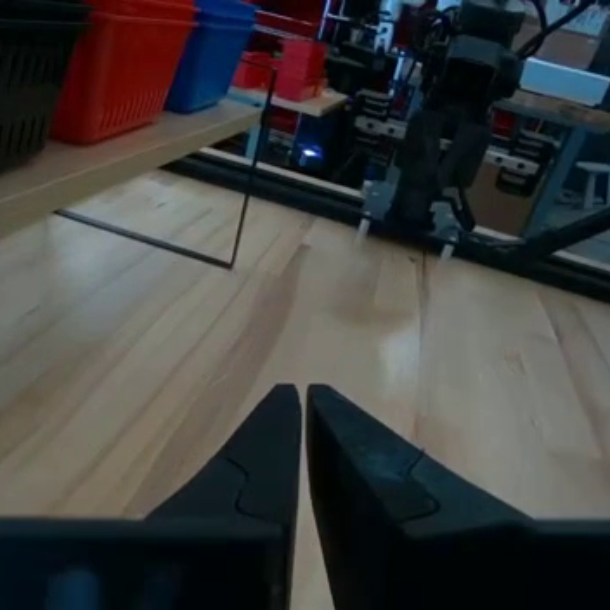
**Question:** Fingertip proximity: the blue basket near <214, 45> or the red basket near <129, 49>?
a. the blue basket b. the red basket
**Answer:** b

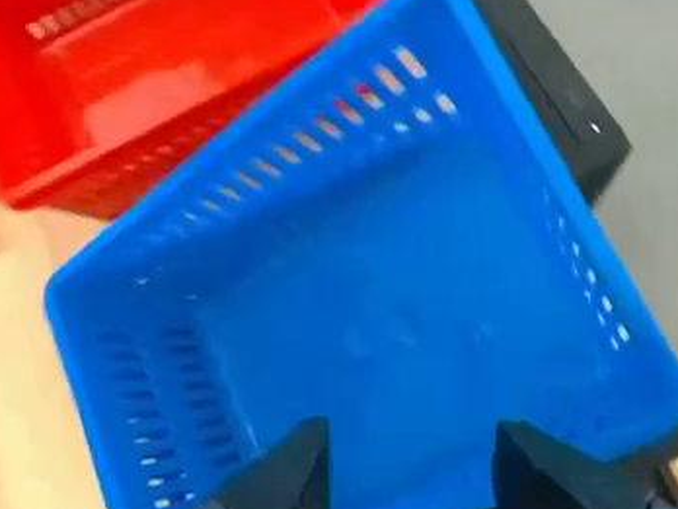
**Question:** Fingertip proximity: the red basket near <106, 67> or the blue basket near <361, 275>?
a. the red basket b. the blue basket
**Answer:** b

